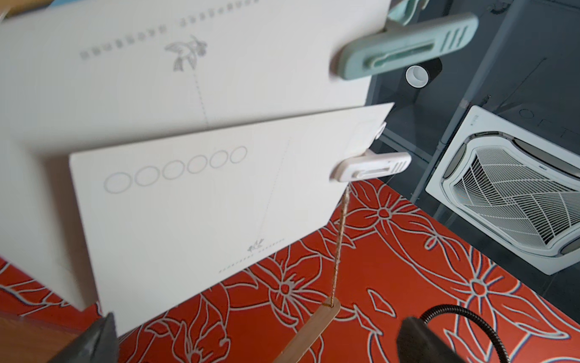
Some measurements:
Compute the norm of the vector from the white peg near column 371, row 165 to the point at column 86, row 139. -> roughly 143 millimetres
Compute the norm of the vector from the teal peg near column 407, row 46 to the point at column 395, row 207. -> roughly 924 millimetres
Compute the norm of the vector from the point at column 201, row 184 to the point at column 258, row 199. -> roughly 37 millimetres
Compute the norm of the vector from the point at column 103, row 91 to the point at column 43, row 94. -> roughly 12 millimetres
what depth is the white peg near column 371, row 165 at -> roughly 172 millimetres
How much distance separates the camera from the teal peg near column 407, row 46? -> roughly 110 millimetres
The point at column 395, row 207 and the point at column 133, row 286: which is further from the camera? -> the point at column 395, row 207
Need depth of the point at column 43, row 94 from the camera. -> roughly 58 millimetres
